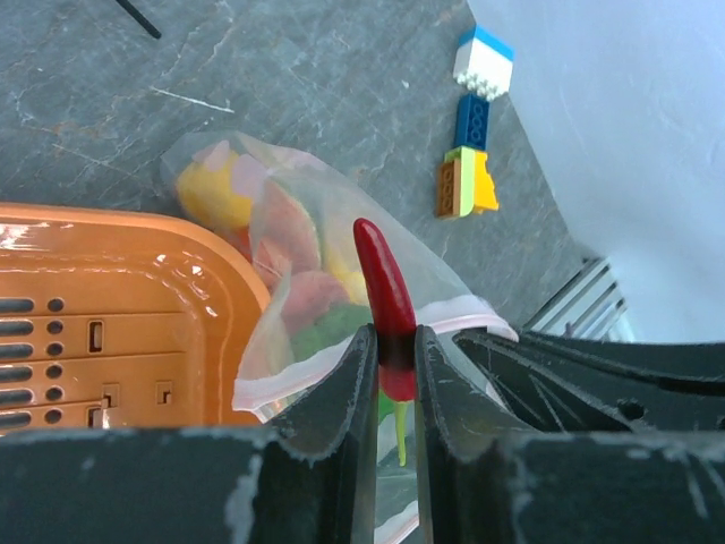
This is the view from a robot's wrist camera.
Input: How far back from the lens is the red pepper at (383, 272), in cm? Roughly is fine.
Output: 13
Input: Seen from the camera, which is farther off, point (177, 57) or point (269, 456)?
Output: point (177, 57)
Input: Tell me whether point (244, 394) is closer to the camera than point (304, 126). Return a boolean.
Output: True
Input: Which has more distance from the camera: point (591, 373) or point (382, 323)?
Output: point (591, 373)
